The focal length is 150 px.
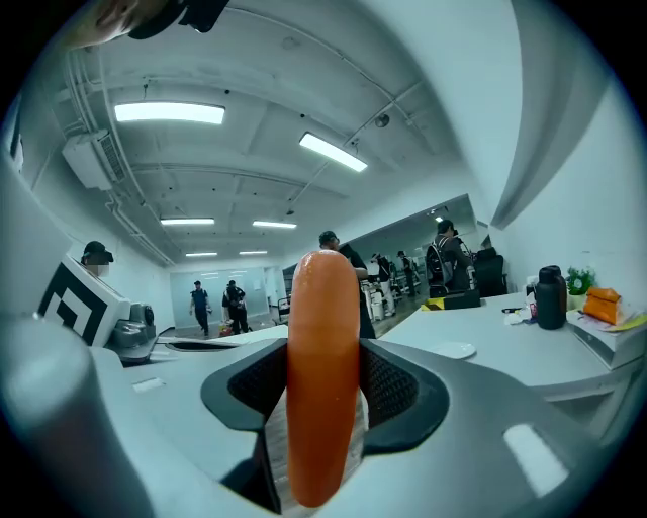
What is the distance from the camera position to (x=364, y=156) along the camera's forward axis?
2482mm

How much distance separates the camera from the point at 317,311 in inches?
3.28

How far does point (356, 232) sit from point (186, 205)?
4419 mm

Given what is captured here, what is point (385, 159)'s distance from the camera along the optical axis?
2.50m

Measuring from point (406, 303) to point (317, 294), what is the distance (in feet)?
15.05

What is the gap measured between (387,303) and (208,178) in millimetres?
4749

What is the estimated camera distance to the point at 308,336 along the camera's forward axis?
0.08 m

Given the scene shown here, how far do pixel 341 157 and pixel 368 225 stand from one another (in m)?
1.90

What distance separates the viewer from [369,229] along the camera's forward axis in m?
3.54

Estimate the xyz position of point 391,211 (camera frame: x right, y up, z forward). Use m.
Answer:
(1.469, 1.070, 3.068)

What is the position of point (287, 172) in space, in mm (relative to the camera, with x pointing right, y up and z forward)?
(-722, 1767, 2746)

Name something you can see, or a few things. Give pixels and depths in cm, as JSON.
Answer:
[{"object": "plate", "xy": [451, 349], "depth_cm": 41.7}, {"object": "food", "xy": [324, 383], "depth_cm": 7.6}]

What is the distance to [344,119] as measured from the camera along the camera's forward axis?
5.420ft

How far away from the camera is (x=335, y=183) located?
134.17 inches

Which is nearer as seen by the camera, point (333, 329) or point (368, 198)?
point (333, 329)

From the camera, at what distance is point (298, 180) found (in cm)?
305.4

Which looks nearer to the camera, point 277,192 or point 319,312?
point 319,312

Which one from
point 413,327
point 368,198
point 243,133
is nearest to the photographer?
point 413,327
